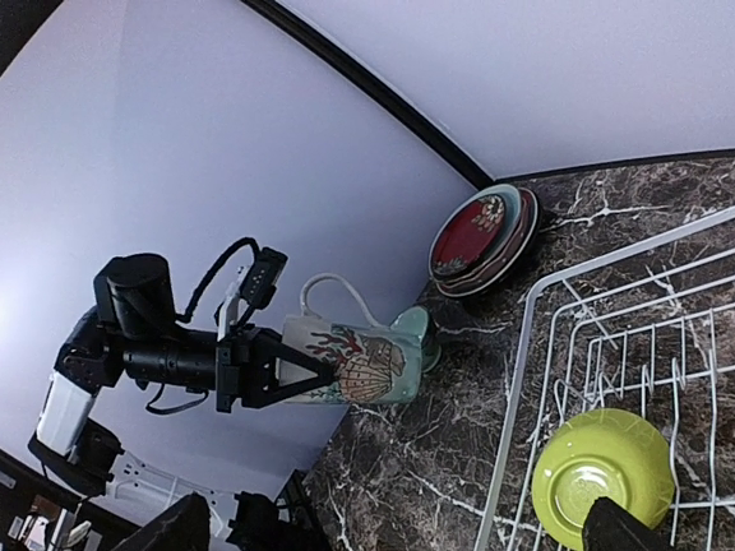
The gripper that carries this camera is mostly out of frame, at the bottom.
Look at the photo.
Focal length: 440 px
How far would my fingertips travel in a straight line to get to the dish rack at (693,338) in cm?
Answer:
37.3 cm
For the next grasp on the lime bowl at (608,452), shift left or shift right?
Answer:
right
If the gripper moves 8 cm in the direction it points, is it still short of the lime bowl, or not? Reply YES or NO.
Answer:
YES
